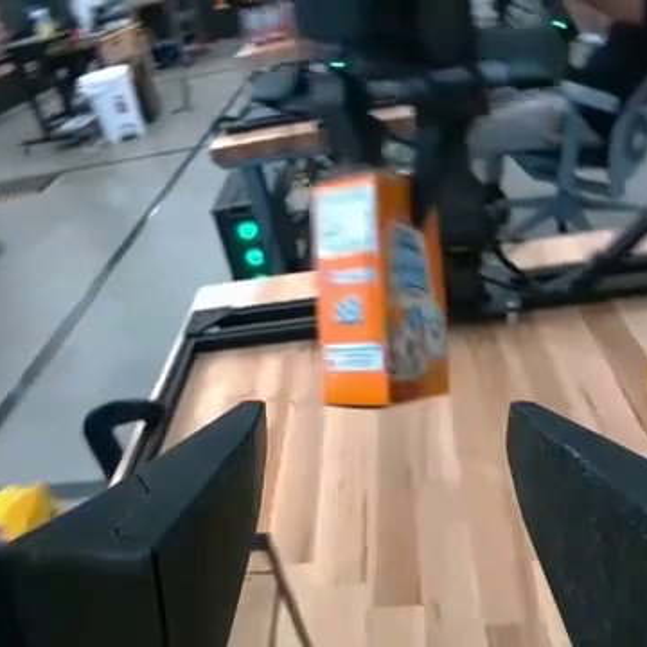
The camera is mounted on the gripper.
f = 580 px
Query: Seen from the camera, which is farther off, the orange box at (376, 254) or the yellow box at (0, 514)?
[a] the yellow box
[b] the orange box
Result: [b] the orange box
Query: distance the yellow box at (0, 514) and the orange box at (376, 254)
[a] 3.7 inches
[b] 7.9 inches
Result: [b] 7.9 inches
